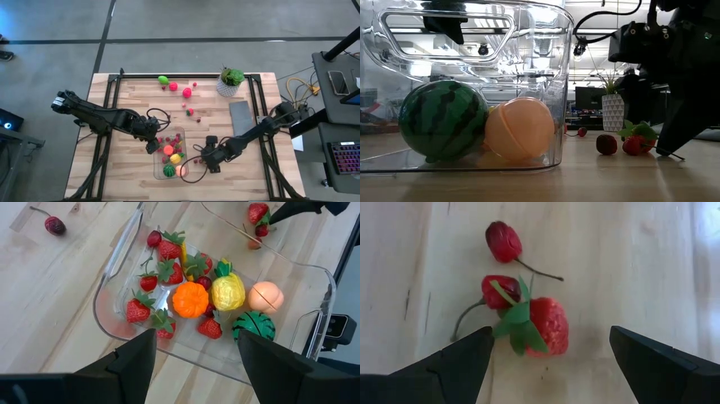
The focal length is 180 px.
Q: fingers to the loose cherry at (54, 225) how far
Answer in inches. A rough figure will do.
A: 9 inches.
